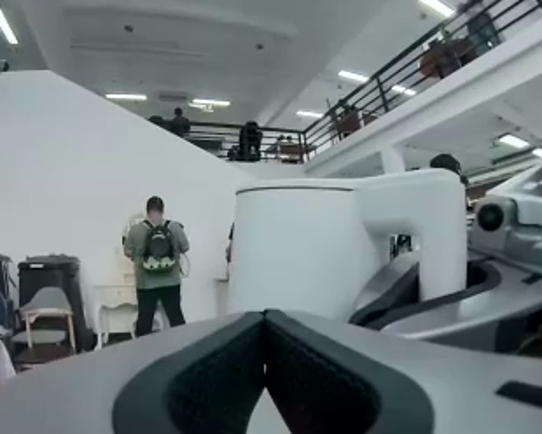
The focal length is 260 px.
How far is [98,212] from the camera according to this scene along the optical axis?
2307 mm

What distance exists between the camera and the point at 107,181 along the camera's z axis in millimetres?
2382

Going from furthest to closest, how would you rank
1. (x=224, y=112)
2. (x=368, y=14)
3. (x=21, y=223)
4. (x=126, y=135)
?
1. (x=224, y=112)
2. (x=368, y=14)
3. (x=126, y=135)
4. (x=21, y=223)

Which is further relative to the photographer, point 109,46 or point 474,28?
point 109,46

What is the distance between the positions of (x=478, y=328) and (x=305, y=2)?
14.689 ft

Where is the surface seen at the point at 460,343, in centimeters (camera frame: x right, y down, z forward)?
(7.7, 5.3, 9.1)

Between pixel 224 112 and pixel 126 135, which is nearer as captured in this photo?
pixel 126 135

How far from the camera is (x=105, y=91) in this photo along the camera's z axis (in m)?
4.530

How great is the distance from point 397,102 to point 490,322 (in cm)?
418.6

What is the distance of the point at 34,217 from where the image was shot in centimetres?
201.3

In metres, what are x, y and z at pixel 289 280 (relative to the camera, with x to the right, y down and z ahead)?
(0.010, 0.034, 0.139)

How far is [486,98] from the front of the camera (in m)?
2.063

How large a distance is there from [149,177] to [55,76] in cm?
168.6

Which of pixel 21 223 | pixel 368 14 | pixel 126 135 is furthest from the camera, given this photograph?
pixel 368 14

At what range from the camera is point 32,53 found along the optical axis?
2.625 m

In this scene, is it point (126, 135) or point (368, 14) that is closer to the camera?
point (126, 135)

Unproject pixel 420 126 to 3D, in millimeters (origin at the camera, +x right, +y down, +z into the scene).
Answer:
(1817, -1061, 2840)

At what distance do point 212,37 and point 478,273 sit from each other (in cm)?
476.0

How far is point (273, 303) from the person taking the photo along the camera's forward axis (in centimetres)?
14.1

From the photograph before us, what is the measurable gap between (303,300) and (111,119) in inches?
122.07

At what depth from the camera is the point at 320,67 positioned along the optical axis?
4492mm

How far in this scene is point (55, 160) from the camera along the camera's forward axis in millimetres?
2159

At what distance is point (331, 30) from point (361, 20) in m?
0.517
